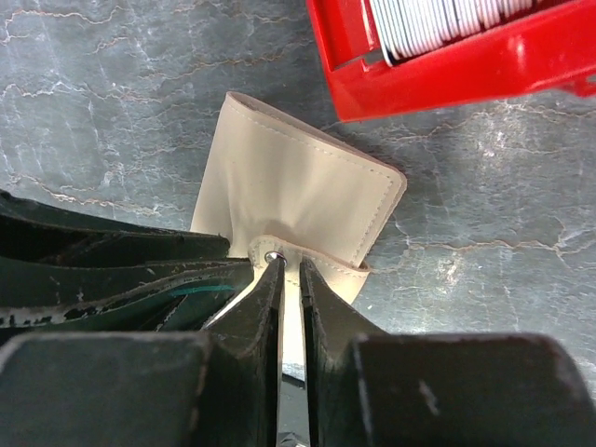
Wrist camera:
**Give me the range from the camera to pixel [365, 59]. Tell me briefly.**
The distance from the camera to pixel [365, 59] is 88 millimetres.

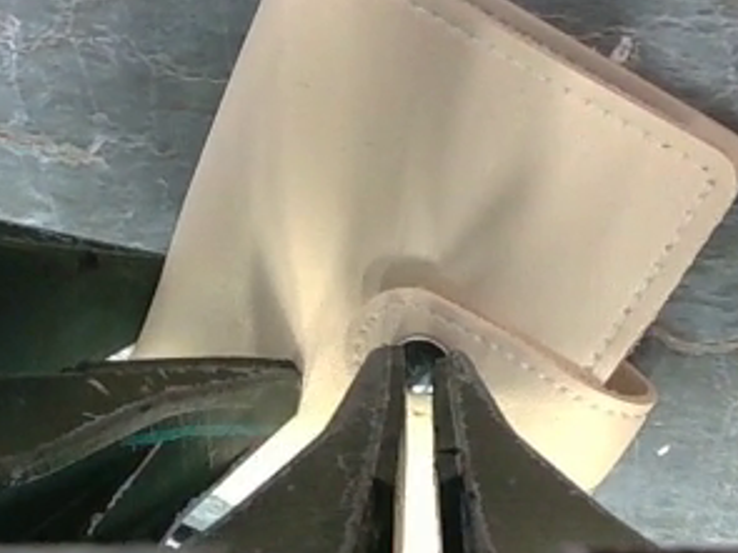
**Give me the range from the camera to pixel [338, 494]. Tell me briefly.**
The distance from the camera to pixel [338, 494] is 92 millimetres.

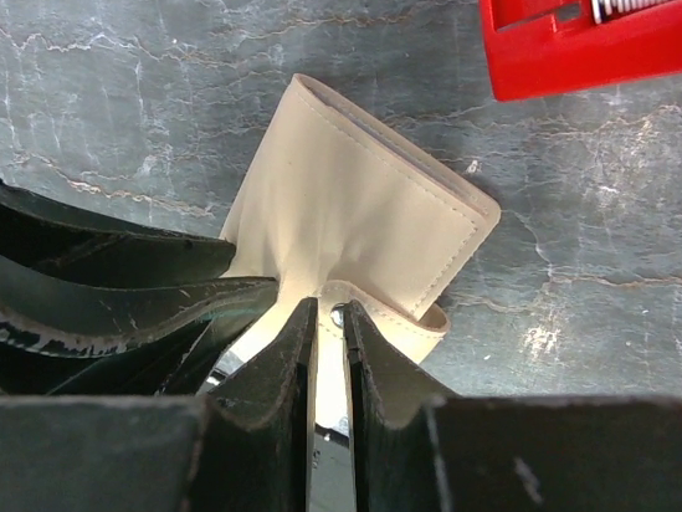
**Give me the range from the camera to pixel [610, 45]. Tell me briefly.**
The distance from the camera to pixel [610, 45] is 81 millimetres.

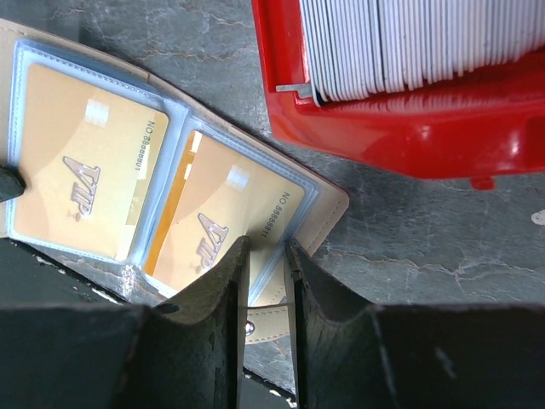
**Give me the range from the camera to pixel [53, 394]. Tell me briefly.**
The distance from the camera to pixel [53, 394] is 29 millimetres.

